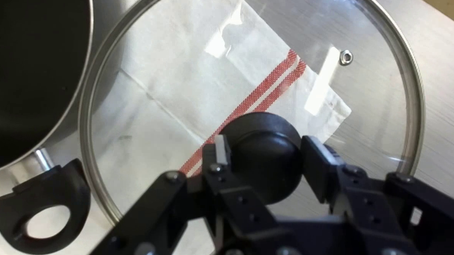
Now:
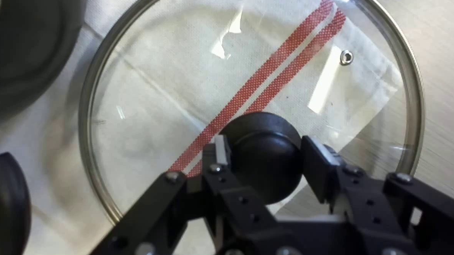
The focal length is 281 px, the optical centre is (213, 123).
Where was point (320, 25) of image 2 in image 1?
[288, 69]
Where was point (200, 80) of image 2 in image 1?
[201, 108]
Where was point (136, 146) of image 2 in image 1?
[153, 156]
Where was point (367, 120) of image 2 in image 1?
[326, 139]
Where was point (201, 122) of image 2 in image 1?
[201, 138]
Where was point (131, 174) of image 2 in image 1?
[149, 176]
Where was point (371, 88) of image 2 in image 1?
[328, 115]
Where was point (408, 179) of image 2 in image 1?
on the gripper
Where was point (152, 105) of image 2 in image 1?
[165, 125]
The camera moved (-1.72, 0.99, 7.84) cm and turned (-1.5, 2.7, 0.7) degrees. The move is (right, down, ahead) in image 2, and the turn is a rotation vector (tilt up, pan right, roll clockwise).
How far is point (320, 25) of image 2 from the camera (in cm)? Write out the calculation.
In image 1: (288, 69)
Lens distortion: small
Without the rotation = (288, 69) rotated by (1.5, -2.7, -0.7) degrees = (274, 61)
Parallax in x = 274 - 320 = -46 px
Pixels from centre = 274 - 213 = 61 px
Depth = (focal length * move right - pixels from centre * move ahead) / parallax = (281 * (-1.72) - 61 * 7.84) / (-46) = (-483.32 - 478.24) / (-46) = -961.56 / (-46) = 20.9 cm
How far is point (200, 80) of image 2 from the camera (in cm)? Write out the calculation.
In image 1: (201, 108)
Lens distortion: small
Without the rotation = (201, 108) rotated by (1.5, -2.7, -0.7) degrees = (187, 101)
Parallax in y = 101 - 80 = 21 px
Pixels from centre = 101 - 123 = -22 px
Depth = (focal length * move down - pixels from centre * move ahead) / parallax = (281 * 0.99 - (-22) * 7.84) / 21 = (278.19 - (-172.48)) / 21 = 450.67 / 21 = 21.5 cm
